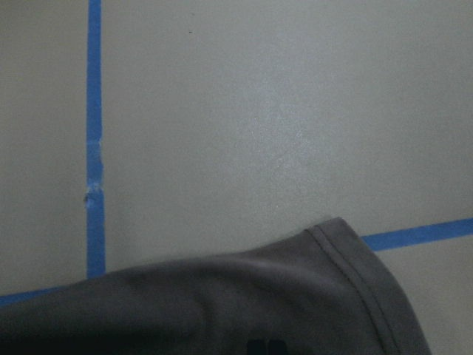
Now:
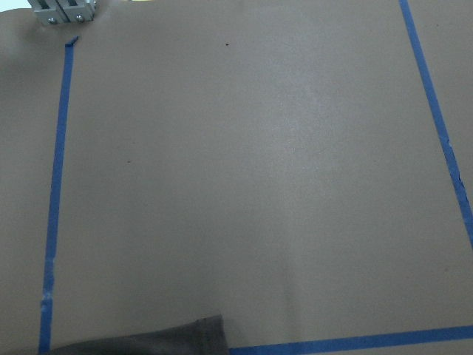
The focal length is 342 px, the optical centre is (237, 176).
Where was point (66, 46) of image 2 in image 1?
out of view
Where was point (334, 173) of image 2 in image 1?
[444, 41]
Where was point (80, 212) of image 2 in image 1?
[130, 88]
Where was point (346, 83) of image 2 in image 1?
out of view
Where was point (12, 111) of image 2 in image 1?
out of view
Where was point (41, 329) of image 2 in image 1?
[88, 233]
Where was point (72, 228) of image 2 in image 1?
[122, 106]
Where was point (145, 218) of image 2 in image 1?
[222, 91]
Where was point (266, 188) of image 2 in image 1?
[370, 56]
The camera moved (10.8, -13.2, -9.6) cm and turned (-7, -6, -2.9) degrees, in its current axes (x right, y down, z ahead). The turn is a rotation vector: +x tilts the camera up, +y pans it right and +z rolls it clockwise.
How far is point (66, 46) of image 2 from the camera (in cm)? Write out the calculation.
Match in image 1: out of view, so can't triangulate
Depth ≈ 40.3 cm
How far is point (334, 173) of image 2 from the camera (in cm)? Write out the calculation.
Match in image 1: (444, 41)
Lens distortion: small
With the camera's turn undone = (444, 41) rotated by (7, 6, 2.9) degrees = (520, -10)
Disparity in x = 520 − 334 = 186 px
Pixels from centre = 520 − 237 = 283 px
Depth = (focal length × move right − pixels from centre × move ahead) / disparity = (342 × 10.8 − 283 × (-9.6)) / 186 = (3693.6 − (-2716.8)) / 186 = 6410.4 / 186 = 34.5 cm
